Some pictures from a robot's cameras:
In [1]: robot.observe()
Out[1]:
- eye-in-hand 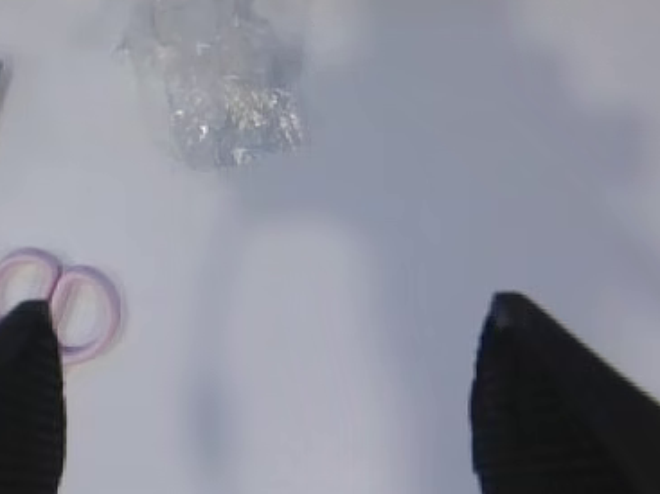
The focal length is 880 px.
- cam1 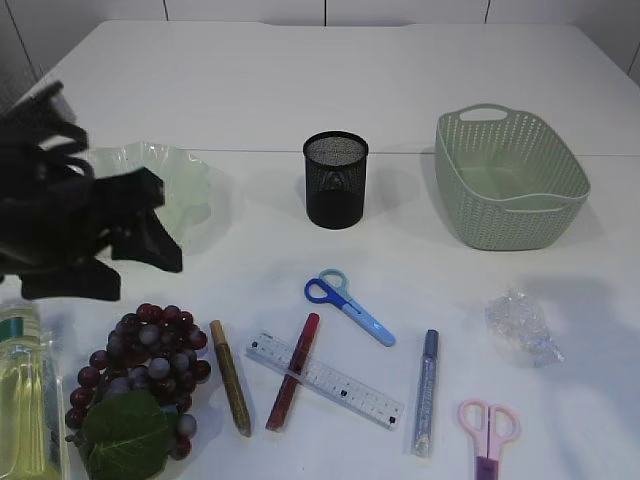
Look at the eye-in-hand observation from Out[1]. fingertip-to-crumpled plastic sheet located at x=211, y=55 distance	23 centimeters
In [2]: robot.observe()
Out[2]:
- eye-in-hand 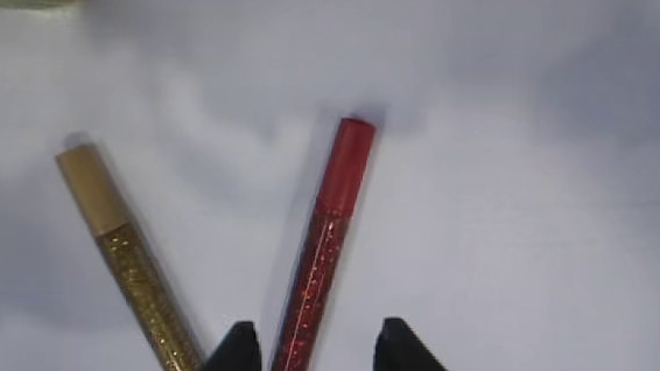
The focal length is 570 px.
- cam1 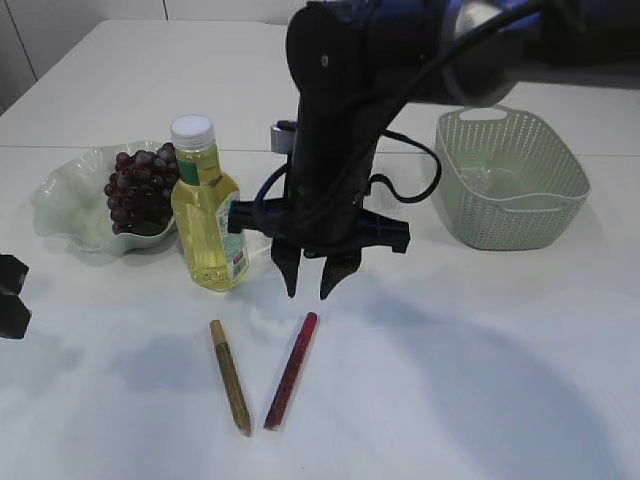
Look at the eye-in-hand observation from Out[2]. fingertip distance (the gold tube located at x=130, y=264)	12 centimeters
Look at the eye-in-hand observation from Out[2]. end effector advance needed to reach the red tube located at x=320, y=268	8 centimeters
